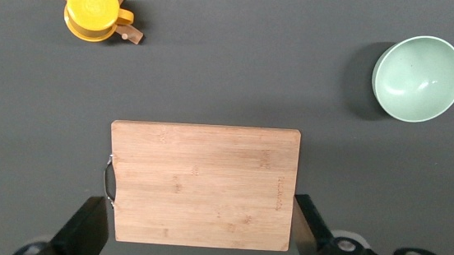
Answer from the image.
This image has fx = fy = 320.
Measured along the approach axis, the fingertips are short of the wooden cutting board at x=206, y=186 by 0.401 m.
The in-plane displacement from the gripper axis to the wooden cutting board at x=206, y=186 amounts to 0.016 m left and 0.137 m down.
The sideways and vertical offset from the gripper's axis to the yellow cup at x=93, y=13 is 0.162 m left and 0.149 m up.
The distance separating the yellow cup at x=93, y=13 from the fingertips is 0.352 m.
